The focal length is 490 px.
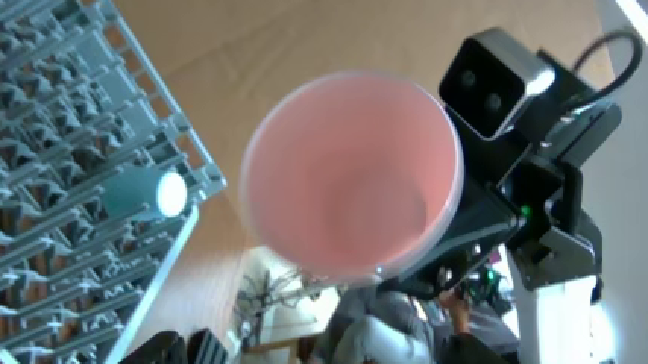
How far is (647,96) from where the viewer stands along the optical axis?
3.454 m

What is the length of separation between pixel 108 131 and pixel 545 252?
0.602 meters

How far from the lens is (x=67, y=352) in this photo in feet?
1.580

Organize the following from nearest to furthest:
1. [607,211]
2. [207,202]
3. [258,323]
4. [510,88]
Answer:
[510,88]
[207,202]
[258,323]
[607,211]

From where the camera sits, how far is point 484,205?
0.879 ft

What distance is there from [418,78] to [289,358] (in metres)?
1.990

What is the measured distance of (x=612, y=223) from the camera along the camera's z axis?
12.592 ft

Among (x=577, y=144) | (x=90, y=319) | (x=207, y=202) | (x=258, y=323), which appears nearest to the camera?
(x=577, y=144)

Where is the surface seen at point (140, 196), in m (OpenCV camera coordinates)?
(-0.226, 0.018, 0.603)

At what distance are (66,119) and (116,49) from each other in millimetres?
153

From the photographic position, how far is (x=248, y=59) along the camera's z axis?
91.2 cm

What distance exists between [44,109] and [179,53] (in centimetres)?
35.5

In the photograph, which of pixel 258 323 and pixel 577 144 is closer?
pixel 577 144

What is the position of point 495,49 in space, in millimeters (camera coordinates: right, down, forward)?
(84, -65, 243)

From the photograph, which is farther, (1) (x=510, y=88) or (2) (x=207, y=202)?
(2) (x=207, y=202)

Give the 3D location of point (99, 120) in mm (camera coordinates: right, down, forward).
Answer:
(-306, -84, 666)

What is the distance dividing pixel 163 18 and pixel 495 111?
77.9 centimetres

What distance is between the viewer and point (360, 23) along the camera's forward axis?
0.877 metres

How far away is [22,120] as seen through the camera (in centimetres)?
55.7

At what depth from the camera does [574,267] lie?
34.7 centimetres

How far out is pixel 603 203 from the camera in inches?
148.89

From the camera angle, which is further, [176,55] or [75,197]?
[176,55]

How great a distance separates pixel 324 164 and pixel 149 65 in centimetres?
59.0
